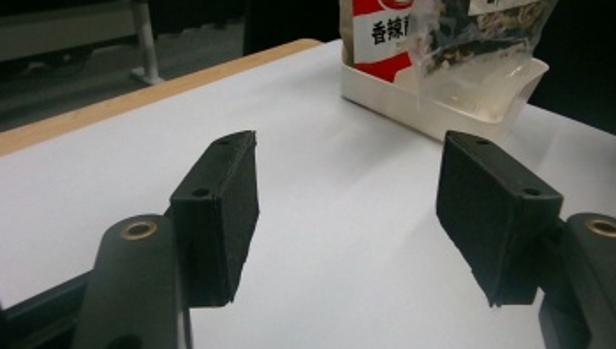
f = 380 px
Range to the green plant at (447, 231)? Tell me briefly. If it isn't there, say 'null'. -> null
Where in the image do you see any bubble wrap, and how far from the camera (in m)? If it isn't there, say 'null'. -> null
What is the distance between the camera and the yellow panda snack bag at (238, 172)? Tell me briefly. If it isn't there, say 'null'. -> null
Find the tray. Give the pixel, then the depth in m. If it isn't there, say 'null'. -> (400, 99), 0.464 m
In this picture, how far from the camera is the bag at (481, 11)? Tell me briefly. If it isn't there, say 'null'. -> The camera is 0.308 m from the bag at (481, 11).
